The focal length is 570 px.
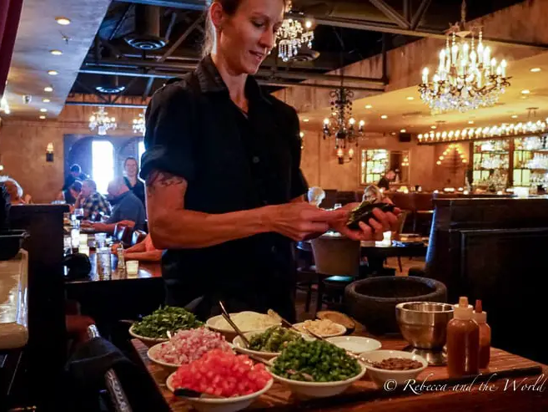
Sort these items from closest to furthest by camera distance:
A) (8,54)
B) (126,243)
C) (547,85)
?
(8,54) < (126,243) < (547,85)

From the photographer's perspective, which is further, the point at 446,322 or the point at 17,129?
the point at 17,129

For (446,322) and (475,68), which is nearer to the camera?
(446,322)

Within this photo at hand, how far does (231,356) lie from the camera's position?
3.61ft

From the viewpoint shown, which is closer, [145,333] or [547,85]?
[145,333]

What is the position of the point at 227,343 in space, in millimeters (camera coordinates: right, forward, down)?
(-103, 1253, 304)

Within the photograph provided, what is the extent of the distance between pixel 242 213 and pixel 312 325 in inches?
13.5

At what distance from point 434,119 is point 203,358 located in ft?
51.5

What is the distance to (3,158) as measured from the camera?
1690 cm

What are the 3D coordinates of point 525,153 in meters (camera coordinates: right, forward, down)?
(7.50, 17.14, -1.57)

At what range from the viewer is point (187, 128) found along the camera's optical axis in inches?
59.7

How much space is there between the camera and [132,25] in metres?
8.76

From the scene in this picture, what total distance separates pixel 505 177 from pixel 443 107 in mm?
10328

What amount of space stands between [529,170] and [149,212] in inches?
687

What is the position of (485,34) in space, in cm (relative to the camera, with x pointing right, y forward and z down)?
(340, 924, -276)

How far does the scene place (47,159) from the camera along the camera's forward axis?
56.4 ft

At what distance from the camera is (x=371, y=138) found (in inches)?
800

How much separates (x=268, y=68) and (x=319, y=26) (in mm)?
1853

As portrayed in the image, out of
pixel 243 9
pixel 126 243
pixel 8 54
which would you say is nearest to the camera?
pixel 8 54

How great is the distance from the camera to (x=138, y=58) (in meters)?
12.2

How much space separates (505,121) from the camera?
16.1m

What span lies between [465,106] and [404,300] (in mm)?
7456

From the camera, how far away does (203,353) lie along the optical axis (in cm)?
119
